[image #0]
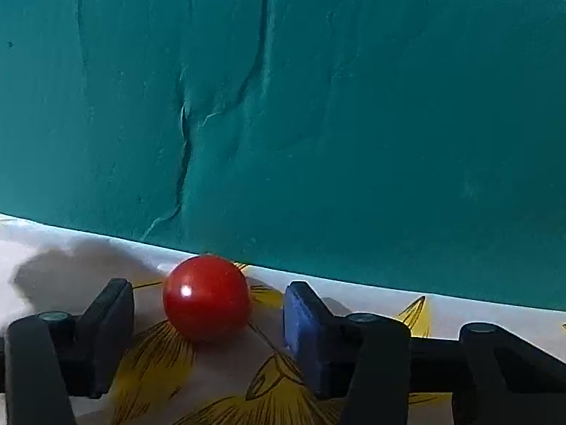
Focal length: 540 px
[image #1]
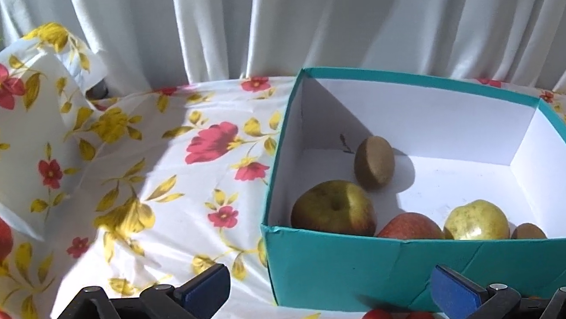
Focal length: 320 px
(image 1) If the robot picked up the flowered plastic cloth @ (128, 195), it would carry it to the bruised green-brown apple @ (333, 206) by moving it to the right in the frame.
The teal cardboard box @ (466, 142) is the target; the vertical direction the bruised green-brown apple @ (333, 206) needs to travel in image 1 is up.
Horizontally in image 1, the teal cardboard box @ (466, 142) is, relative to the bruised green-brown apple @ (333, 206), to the right.
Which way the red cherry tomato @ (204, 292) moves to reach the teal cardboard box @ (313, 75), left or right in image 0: right.
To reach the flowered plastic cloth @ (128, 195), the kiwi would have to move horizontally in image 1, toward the left.
